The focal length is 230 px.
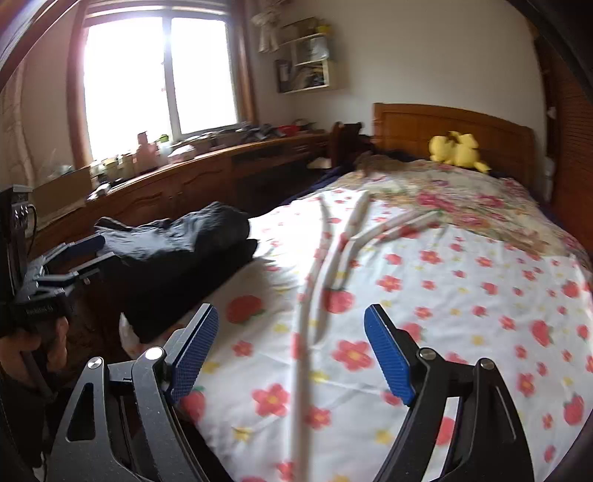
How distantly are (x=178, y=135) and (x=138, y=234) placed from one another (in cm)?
126.2

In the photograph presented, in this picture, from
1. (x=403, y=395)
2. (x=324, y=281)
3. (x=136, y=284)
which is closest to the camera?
(x=403, y=395)

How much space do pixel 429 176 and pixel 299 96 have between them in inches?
60.34

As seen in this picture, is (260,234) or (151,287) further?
(260,234)

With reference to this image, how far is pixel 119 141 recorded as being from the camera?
3.383 ft

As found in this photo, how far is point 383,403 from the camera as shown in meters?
0.233

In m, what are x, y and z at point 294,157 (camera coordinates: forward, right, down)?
(1.611, 0.027, -0.680)

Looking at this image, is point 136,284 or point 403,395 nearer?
point 403,395

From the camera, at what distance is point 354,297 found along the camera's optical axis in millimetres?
435

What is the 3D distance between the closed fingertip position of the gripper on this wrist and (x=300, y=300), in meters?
0.297

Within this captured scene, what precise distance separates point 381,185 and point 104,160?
60.45 inches

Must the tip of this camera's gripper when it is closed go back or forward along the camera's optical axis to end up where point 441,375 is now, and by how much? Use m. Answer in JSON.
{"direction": "back", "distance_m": 0.073}

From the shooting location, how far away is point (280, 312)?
1.348 ft

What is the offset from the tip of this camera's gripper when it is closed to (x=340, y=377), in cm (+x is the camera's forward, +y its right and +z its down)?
(15.4, 6.9, 14.4)

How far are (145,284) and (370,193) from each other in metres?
0.939

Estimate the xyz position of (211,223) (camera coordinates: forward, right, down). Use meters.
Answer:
(0.463, -0.166, -0.055)

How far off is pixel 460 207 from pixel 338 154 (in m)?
0.783

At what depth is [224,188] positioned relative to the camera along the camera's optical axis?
48.32 inches

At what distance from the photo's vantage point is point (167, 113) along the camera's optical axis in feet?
4.024

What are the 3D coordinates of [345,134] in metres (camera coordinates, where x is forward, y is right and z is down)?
(1.266, 0.342, -0.714)

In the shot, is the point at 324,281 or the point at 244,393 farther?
the point at 324,281

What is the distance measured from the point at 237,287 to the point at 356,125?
54.32 inches

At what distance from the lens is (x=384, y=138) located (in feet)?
5.234

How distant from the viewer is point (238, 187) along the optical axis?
1.317 m

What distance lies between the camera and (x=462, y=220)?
691 millimetres

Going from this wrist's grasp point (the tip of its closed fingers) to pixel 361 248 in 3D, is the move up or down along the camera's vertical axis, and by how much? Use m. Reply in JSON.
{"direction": "up", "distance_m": 0.040}

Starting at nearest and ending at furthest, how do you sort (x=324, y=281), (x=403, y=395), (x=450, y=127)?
(x=403, y=395)
(x=324, y=281)
(x=450, y=127)
